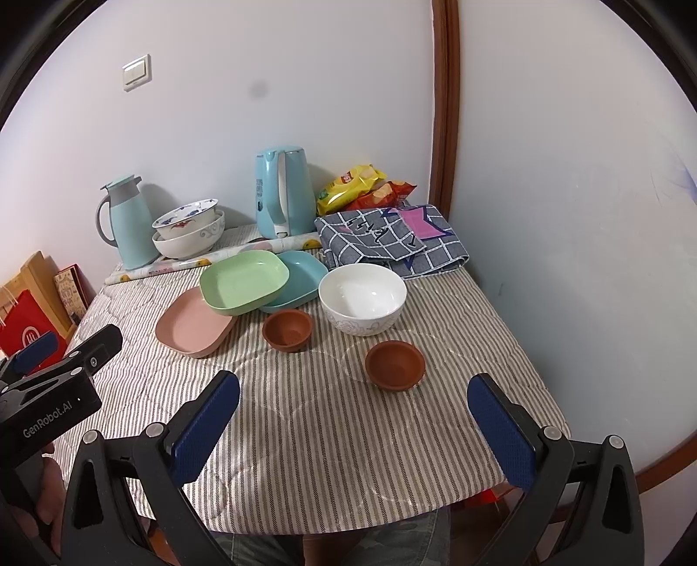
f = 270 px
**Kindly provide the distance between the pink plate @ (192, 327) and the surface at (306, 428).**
261 mm

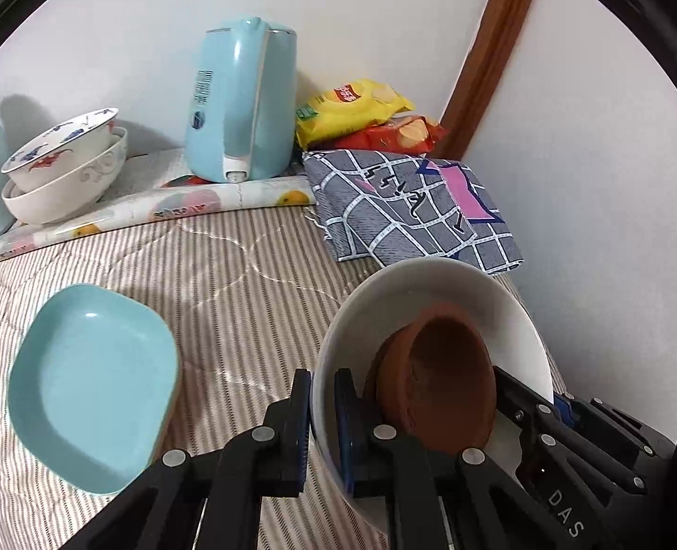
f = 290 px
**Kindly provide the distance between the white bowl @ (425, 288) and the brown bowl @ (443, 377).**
45 mm

